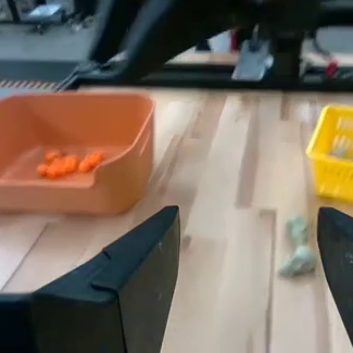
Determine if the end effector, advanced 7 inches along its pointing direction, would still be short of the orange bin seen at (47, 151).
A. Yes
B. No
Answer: A
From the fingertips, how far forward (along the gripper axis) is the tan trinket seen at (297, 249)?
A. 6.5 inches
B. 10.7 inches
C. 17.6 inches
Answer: A
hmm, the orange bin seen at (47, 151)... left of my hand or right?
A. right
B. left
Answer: B
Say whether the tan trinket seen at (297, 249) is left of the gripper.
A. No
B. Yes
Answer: A
